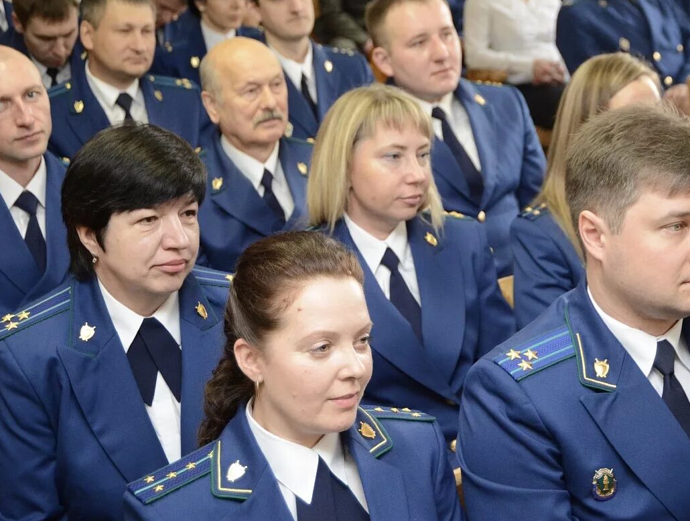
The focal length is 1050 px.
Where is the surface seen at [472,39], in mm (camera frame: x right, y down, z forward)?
(642, -1114, 5278)

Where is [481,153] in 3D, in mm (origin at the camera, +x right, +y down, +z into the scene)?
(416, -326, 3201)

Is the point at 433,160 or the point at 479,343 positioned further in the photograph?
the point at 433,160

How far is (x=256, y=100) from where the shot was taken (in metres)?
3.08

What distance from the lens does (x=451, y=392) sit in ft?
7.67

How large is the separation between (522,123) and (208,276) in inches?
58.7

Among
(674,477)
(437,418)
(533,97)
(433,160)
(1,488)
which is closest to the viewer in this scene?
(674,477)

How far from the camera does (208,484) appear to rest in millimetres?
1510

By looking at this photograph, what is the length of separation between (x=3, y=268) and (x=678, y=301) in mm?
1714

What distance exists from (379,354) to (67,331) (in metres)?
0.68

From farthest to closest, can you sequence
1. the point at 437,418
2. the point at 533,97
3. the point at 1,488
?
the point at 533,97, the point at 437,418, the point at 1,488

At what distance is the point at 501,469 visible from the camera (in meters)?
1.58

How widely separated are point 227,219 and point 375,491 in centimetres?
156

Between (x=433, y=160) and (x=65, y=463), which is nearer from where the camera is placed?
(x=65, y=463)

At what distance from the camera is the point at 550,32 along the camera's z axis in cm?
539

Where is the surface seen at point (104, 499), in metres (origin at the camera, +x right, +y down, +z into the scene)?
(-0.44, 0.44, 1.92)

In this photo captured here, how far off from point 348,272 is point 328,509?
348 millimetres

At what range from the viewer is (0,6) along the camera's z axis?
4.79 metres

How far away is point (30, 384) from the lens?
1.89 metres

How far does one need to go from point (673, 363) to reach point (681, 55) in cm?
422

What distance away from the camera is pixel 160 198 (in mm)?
1922

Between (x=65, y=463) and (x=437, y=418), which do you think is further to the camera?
(x=437, y=418)

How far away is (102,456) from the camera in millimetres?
1927
